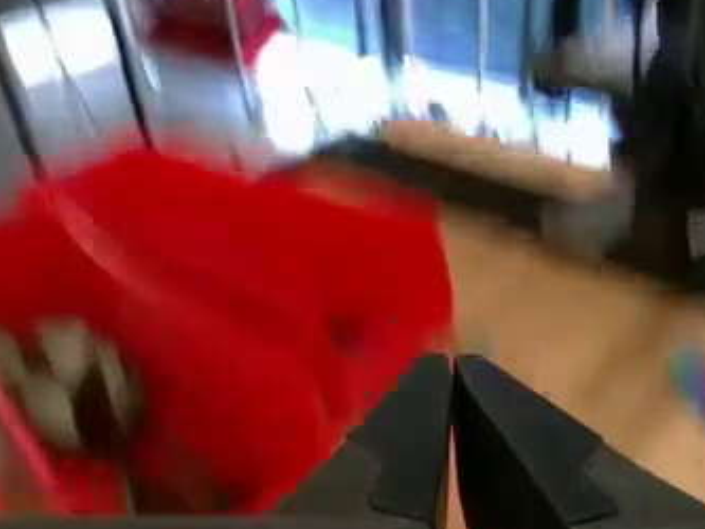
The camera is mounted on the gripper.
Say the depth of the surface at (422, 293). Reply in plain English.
The camera's distance to the surface at (422, 293) comes out to 39.8 centimetres.
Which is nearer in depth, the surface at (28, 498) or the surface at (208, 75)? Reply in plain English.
Of the two, the surface at (28, 498) and the surface at (208, 75), the one nearest the camera is the surface at (28, 498).
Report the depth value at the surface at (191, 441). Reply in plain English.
Seen from the camera, the surface at (191, 441) lies at a depth of 37.4 centimetres.
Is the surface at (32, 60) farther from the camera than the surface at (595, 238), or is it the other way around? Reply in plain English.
Given the surface at (32, 60) and the surface at (595, 238), the farther one from the lens is the surface at (32, 60).
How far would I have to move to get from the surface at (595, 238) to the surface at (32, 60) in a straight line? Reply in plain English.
The surface at (595, 238) and the surface at (32, 60) are 298.0 centimetres apart.
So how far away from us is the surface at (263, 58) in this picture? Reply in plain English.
The surface at (263, 58) appears at a camera distance of 389.8 centimetres.
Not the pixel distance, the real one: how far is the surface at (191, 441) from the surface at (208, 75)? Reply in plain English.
The distance from the surface at (191, 441) to the surface at (208, 75) is 379.3 centimetres.
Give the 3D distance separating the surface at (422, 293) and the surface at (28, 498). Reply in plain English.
The estimated distance from the surface at (28, 498) to the surface at (422, 293) is 22.3 centimetres.
